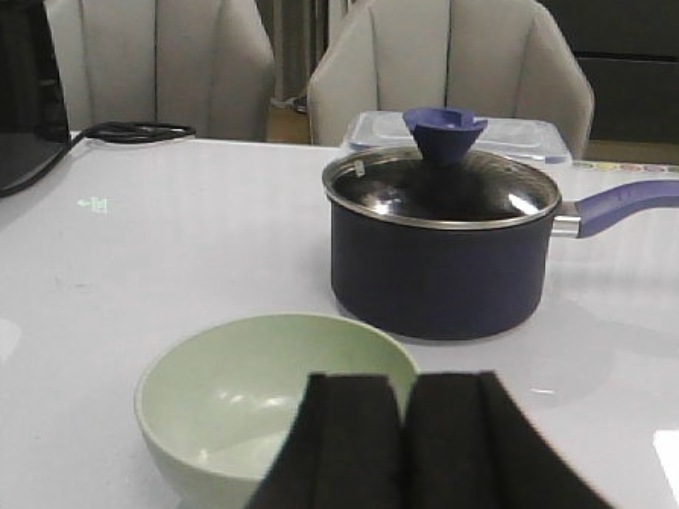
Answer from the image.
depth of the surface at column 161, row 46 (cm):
157.1
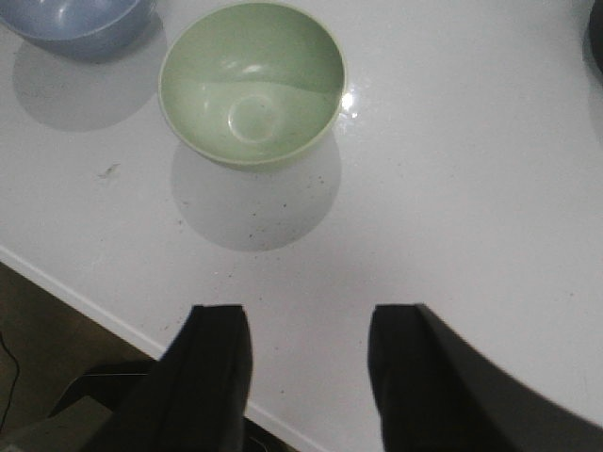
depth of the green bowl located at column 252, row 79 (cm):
37.4
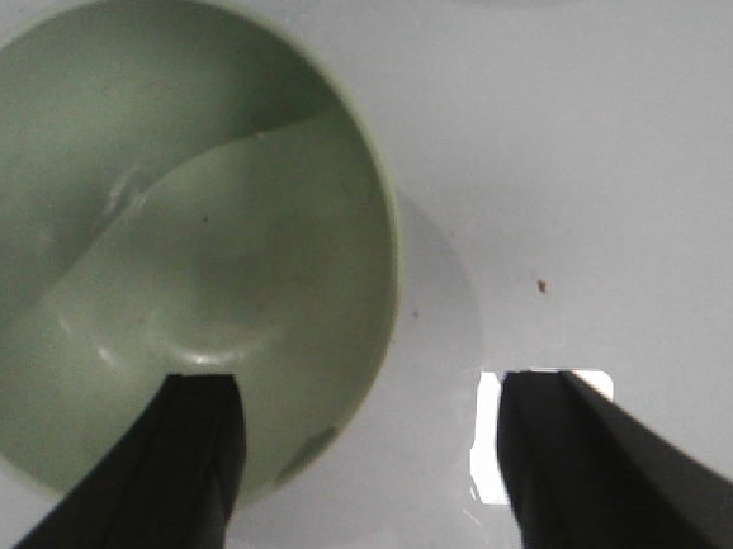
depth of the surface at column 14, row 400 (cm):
19.2
